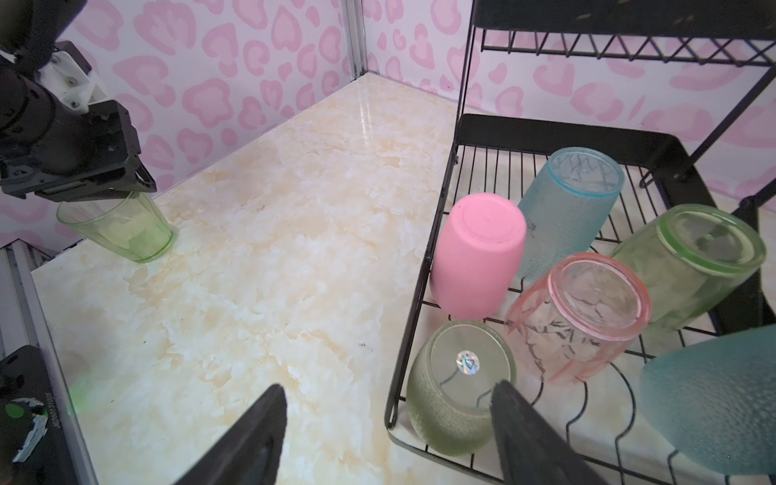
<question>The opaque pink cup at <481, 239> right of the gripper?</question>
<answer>Yes</answer>
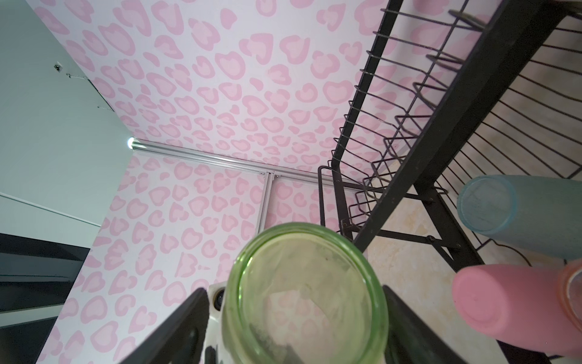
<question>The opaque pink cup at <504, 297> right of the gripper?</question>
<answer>Yes</answer>
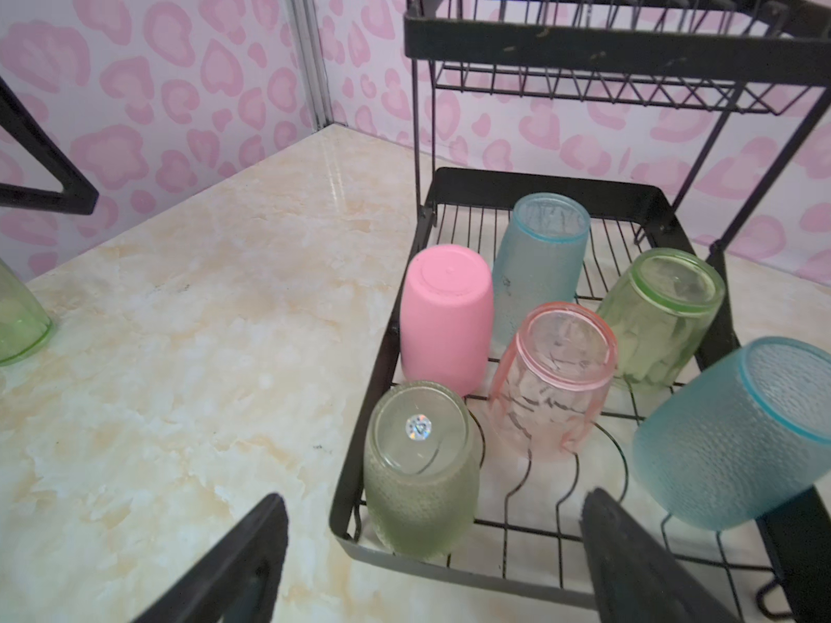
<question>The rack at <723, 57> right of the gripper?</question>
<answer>Yes</answer>
